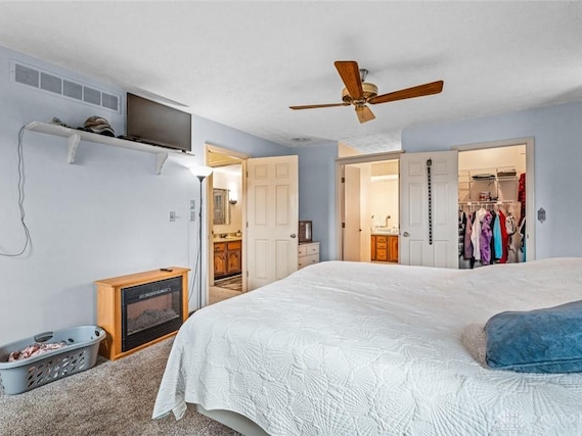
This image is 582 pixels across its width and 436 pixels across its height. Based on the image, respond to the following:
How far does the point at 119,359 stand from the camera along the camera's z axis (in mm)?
2564

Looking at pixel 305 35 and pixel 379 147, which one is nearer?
pixel 305 35

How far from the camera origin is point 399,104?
353 centimetres

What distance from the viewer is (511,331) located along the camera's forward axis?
109cm

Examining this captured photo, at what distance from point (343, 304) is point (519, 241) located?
4.19 meters

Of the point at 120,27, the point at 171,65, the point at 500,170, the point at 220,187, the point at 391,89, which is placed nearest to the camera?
the point at 120,27

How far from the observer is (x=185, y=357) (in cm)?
155

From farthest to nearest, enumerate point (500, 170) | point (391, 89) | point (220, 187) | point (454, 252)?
point (220, 187), point (500, 170), point (454, 252), point (391, 89)

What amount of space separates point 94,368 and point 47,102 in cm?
219

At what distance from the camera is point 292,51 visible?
2359mm

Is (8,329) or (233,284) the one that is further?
(233,284)

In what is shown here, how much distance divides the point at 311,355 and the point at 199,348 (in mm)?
603

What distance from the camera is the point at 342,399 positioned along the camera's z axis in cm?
112

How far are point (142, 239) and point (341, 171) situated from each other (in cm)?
339

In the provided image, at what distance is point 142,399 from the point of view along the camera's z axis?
1993mm

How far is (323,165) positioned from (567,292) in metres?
4.09

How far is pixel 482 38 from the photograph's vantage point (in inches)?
87.0

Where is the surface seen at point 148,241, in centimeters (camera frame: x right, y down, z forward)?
(-152, 25, 325)

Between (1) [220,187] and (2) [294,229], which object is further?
(1) [220,187]

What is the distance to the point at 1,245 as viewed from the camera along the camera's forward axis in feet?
7.31

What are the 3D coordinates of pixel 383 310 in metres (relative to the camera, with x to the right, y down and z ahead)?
(0.47, 0.47, 1.59)

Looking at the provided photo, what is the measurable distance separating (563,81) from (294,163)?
2.96 metres

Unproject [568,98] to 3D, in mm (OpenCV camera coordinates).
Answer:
(2942, -1272, 3394)
